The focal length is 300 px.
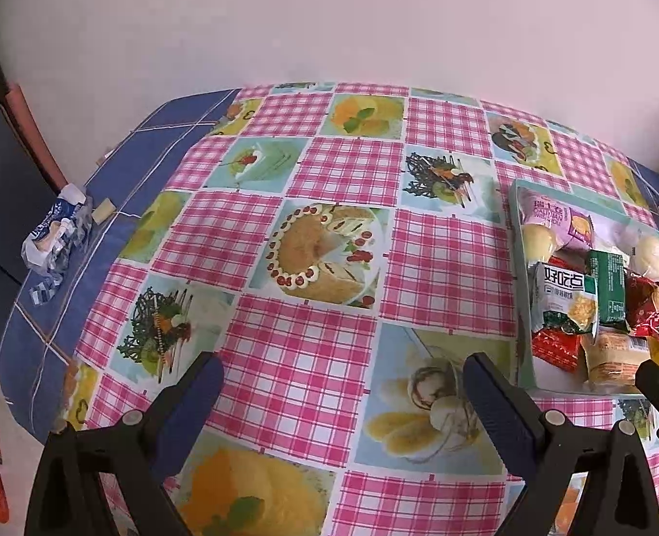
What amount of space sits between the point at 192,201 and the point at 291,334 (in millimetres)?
220

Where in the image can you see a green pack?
(610, 294)

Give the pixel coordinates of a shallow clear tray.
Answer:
[523, 307]

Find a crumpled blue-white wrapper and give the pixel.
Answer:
(54, 236)

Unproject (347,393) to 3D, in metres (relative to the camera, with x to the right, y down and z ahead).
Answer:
(0.013, 0.093, 0.206)

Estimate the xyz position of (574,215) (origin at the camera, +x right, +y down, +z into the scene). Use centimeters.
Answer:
(25.2, -5.5, 22.8)

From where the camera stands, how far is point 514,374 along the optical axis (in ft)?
0.642

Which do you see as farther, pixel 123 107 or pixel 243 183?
pixel 123 107

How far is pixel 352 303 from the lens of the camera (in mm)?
246

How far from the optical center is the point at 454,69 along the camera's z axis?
1.246ft

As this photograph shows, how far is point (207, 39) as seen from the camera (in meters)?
0.434

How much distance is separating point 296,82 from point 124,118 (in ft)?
1.847

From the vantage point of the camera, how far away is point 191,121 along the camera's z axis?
47.0cm

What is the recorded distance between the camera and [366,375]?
0.212m

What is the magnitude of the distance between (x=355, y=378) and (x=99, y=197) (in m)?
0.492

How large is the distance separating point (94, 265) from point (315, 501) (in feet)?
1.217

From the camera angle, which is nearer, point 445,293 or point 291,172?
point 445,293

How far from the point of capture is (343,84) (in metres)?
0.449

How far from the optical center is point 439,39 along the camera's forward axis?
1.137 feet
